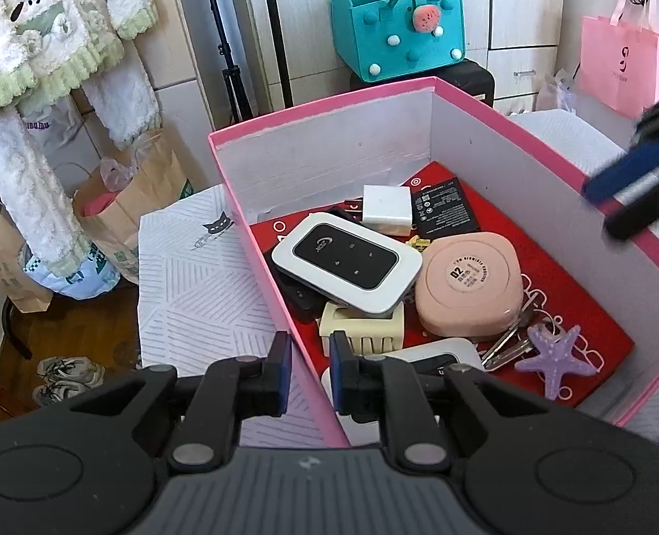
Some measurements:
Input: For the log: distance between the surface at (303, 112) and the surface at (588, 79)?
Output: 1180 mm
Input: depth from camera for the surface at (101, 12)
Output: 613 mm
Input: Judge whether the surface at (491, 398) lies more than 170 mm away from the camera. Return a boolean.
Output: False
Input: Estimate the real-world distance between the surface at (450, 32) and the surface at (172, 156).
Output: 804 mm
